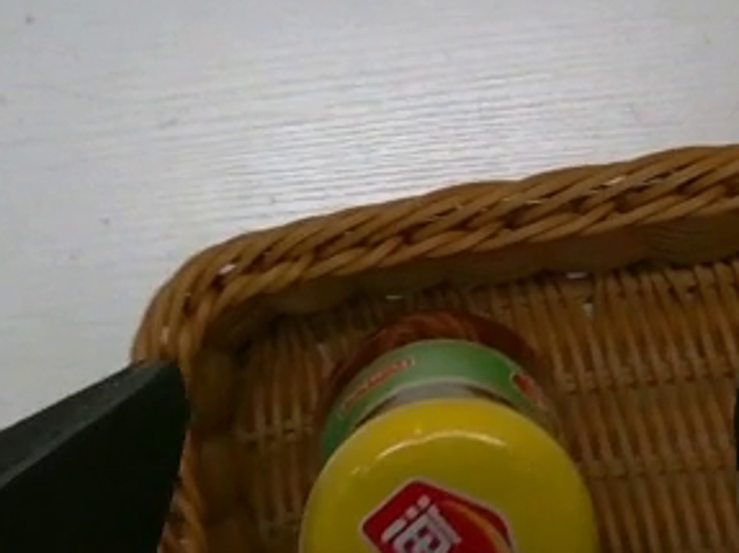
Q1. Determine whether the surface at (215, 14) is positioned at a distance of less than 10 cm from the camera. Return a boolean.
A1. false

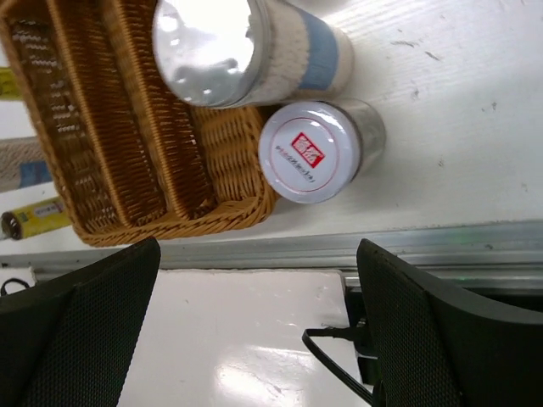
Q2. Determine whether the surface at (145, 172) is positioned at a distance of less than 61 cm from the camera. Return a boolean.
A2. true

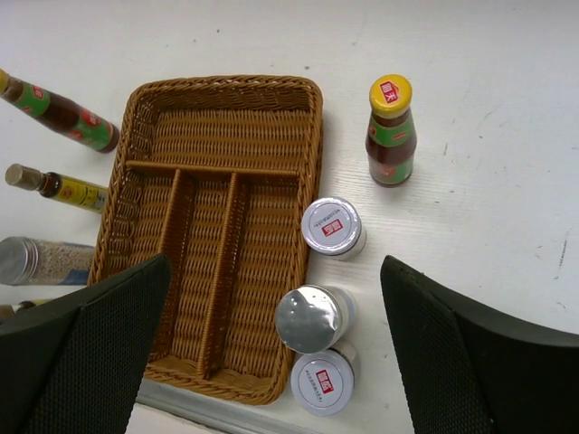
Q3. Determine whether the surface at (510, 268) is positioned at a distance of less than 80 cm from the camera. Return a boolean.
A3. true

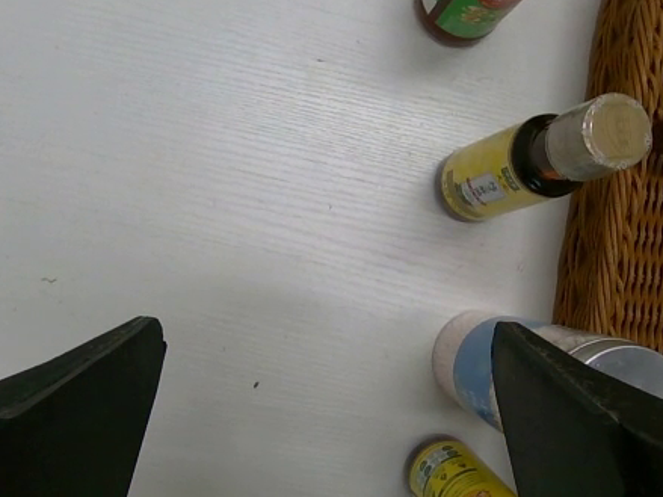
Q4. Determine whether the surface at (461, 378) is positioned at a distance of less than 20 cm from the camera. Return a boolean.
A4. false

